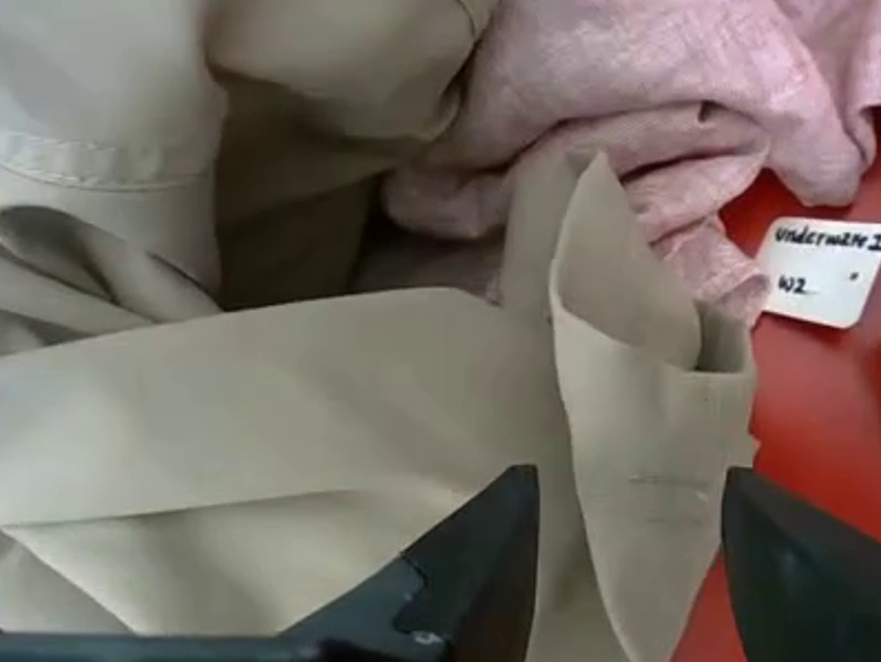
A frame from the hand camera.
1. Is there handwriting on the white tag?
Yes, there is.
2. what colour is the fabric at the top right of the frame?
The fabric at the top right is pink.
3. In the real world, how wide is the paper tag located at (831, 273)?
The span of the paper tag located at (831, 273) from edge to edge is 1.5 inches.
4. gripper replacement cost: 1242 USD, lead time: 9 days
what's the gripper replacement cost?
The gripper replacement costs 1242 USD.
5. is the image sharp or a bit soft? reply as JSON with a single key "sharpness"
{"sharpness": "a bit soft"}
